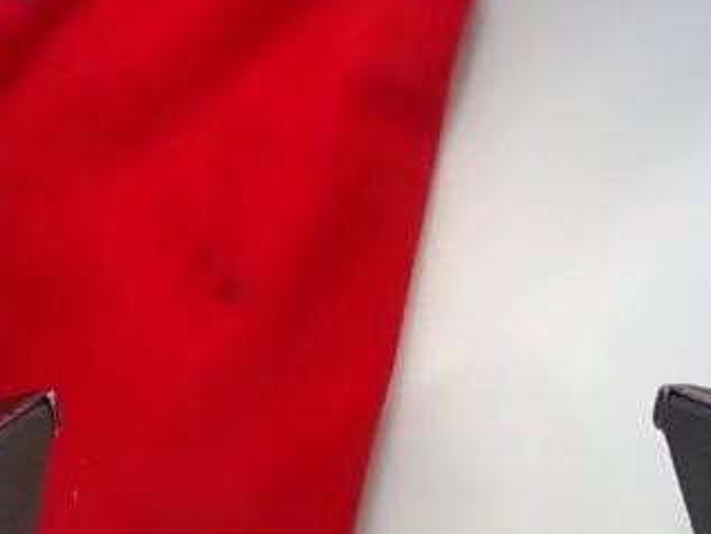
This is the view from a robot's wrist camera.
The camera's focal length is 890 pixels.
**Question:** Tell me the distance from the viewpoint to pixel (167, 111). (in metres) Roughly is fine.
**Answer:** Approximately 0.17 m.

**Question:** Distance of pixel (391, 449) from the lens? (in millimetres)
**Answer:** Roughly 136 mm from the viewpoint.

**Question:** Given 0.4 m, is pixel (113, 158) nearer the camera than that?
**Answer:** Yes.

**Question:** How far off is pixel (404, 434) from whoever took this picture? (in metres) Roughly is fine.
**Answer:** It's about 0.14 m away.

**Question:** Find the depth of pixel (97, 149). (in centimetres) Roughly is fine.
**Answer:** Somewhere near 16 cm.

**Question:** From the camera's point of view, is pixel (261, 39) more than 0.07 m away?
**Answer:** Yes.

